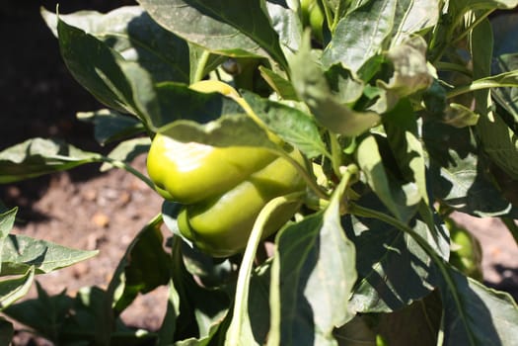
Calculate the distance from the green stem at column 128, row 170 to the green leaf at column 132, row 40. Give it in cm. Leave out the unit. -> 8.1
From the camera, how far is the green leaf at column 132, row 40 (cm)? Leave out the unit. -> 70.2
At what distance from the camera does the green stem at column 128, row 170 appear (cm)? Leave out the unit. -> 70.8
